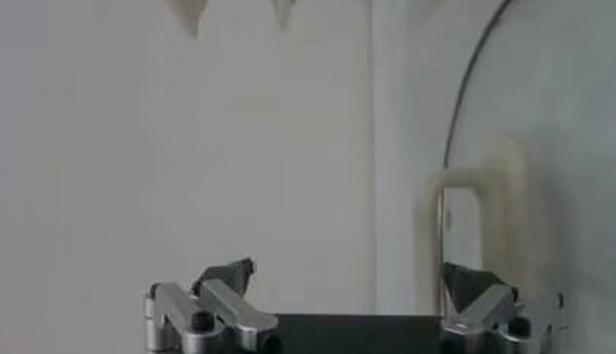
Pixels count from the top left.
Q: Given 60 inches, is point (288, 114) nearer the camera than that? Write 1 for yes and 0 for no.
A: 1
Q: Which is closer: point (171, 177), point (534, 153)?
A: It looks like point (534, 153) is nearer.
Q: How much is the distance from point (534, 153) to point (215, 142)? No need to be exact.
A: I'd say 17 inches.
Q: If you stretched a string from point (378, 158) straight to point (288, 114), how long would it be? No need to be exact.
A: Approximately 5 inches.
Q: What's the length of the vector from point (73, 162) to point (171, 177)? No need to be exact.
A: Approximately 5 inches.
Q: depth from camera for point (378, 158)
No need to be exact.
A: I'd estimate 22 inches.
